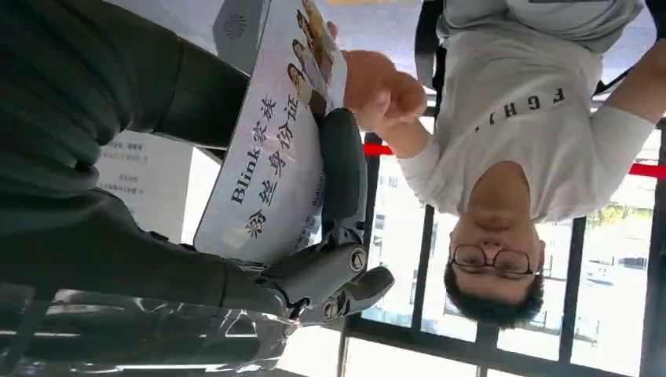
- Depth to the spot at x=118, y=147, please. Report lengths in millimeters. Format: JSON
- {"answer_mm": 2525}
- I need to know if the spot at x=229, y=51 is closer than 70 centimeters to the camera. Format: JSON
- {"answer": false}
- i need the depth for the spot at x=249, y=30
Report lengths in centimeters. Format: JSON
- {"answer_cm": 111.9}
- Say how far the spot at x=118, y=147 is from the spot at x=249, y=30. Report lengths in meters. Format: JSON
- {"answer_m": 1.945}
